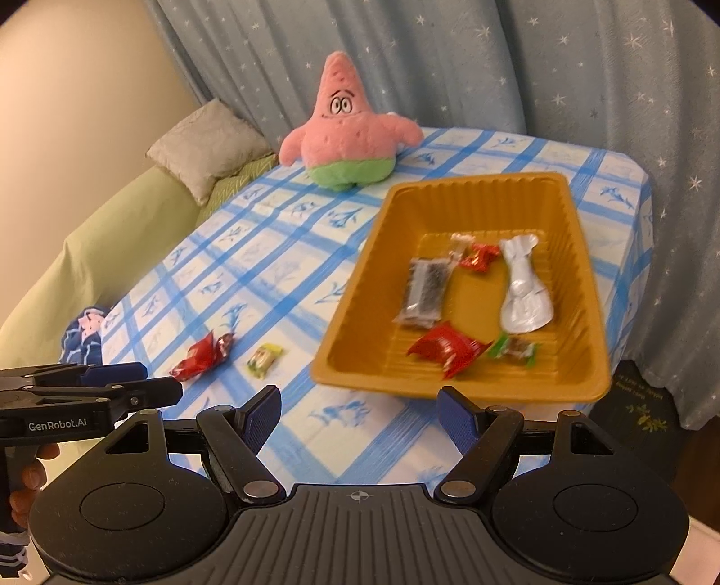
The distance between the lens and the spot at (532, 257) is 13.1 inches.
Between the spot at (273, 109) and the spot at (295, 457), the one that comes first in depth is the spot at (295, 457).
The spot at (532, 257) and the spot at (191, 153) sit about 55.1 inches from each other.
Between the spot at (285, 505) and the spot at (107, 137), the one lying at greater depth is the spot at (107, 137).
The spot at (392, 384) appears at a camera distance of 9.0 inches.
In the real scene, the spot at (392, 384) and the spot at (285, 505) are separated by 7.1 inches, point to point.
